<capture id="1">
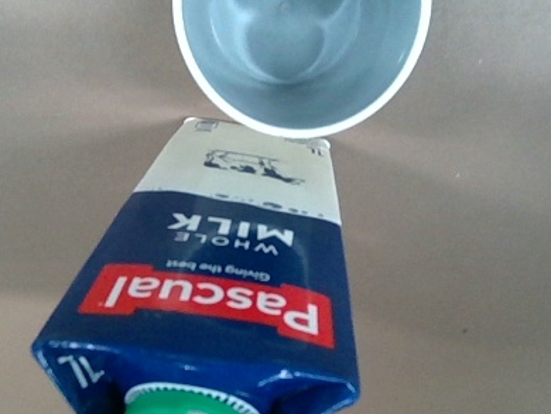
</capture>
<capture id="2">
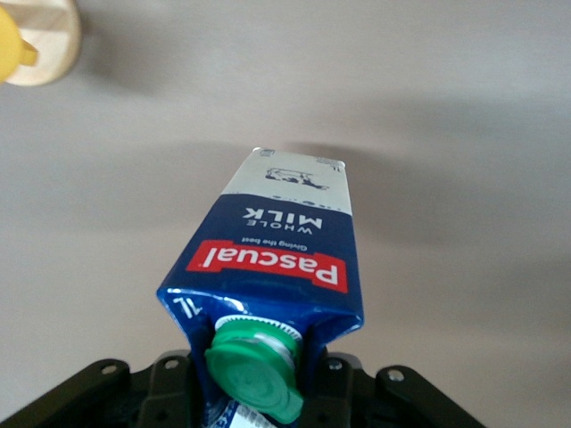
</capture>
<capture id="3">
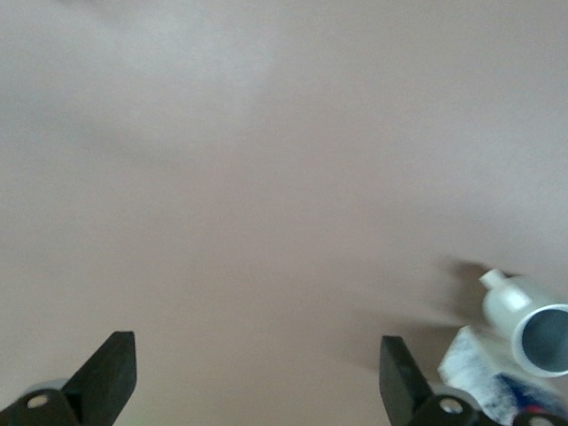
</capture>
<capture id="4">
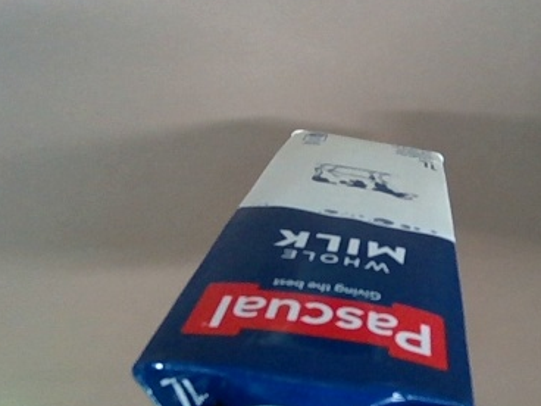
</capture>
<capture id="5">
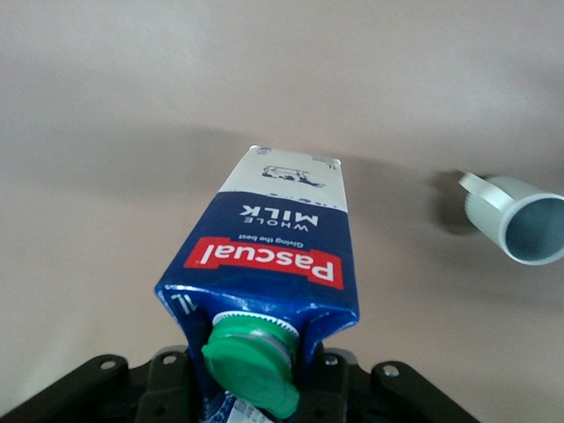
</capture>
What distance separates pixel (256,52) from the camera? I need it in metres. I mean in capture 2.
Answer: 0.351m
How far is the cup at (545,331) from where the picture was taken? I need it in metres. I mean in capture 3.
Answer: 0.514m
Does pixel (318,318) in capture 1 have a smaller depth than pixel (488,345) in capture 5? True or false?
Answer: True
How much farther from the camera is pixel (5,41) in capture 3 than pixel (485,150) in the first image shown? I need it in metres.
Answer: 0.237m
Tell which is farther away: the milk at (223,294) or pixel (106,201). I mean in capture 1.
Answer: Pixel (106,201)
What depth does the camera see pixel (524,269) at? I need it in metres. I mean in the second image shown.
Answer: 0.417m
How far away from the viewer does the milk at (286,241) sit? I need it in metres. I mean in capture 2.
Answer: 0.132m
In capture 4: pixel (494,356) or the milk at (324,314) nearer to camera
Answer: The milk at (324,314)
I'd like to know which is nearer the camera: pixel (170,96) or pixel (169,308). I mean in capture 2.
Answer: Pixel (169,308)
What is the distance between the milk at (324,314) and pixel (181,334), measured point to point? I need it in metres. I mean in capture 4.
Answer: 0.029m
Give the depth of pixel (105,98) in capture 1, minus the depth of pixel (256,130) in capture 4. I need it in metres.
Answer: -0.089m
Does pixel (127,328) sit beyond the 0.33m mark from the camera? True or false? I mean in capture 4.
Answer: True
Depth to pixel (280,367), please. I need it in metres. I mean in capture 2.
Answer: 0.104m
